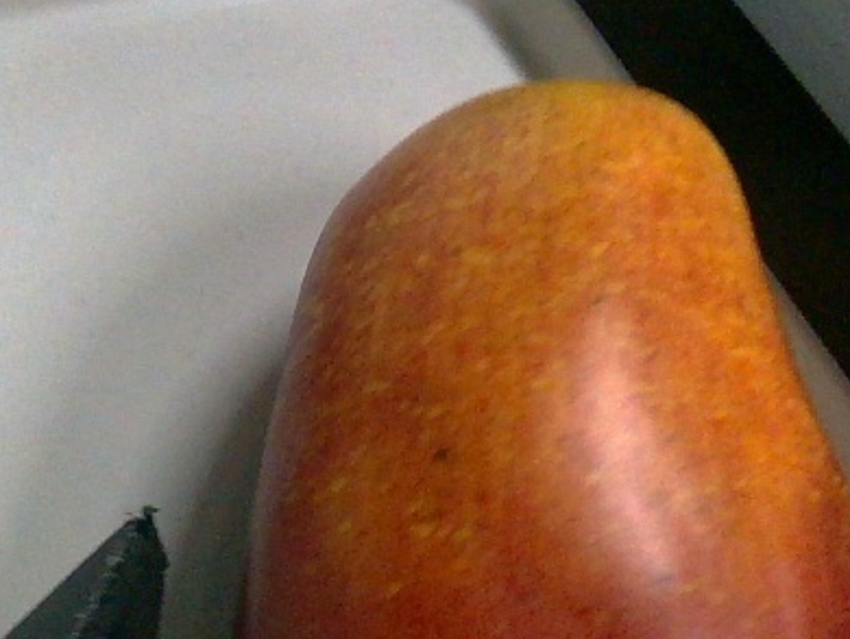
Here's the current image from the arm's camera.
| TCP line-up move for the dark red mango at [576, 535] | Right: 0.00 m, up: 0.03 m. |
